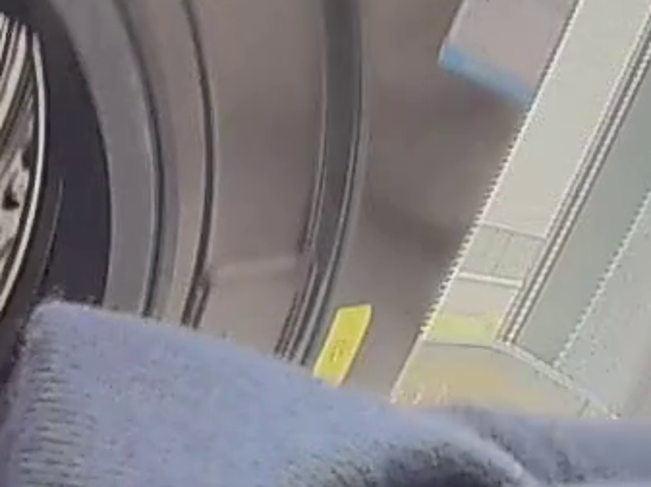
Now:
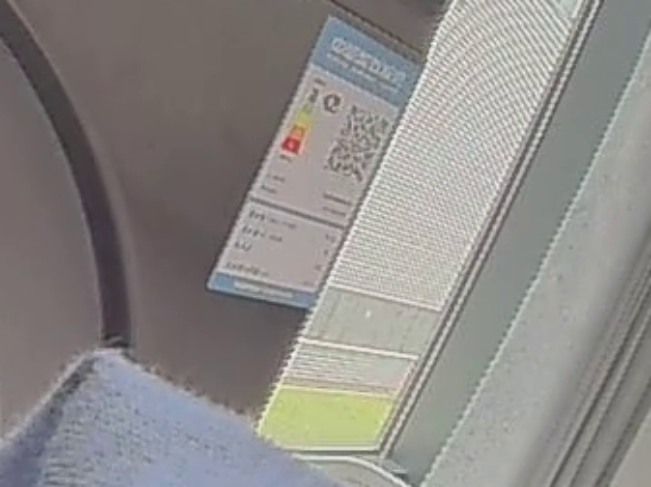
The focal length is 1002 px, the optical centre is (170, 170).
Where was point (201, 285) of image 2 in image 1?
[431, 56]
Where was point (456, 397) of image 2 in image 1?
[574, 302]
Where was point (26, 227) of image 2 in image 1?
out of view
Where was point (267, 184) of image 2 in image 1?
out of view
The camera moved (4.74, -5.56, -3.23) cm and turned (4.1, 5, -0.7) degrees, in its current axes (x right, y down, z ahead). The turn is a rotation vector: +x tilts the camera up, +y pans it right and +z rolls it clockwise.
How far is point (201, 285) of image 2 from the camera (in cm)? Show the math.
In image 1: (431, 56)
Lens distortion: small
With the camera's turn undone = (431, 56) rotated by (-4.1, -5, 0.7) degrees = (339, 132)
Parallax in y = 132 - 285 = -153 px
Pixels from centre = 132 - 170 = -38 px
Depth = (focal length * move down - pixels from centre * move ahead) / parallax = (1002 * (-5.56) - (-38) * (-3.23)) / (-153) = (-5571.12 - 122.74) / (-153) = -5693.86 / (-153) = 37.2 cm
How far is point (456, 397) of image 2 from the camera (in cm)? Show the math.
In image 1: (574, 302)
Lens distortion: too large to triangulate
Depth: about 198.2 cm
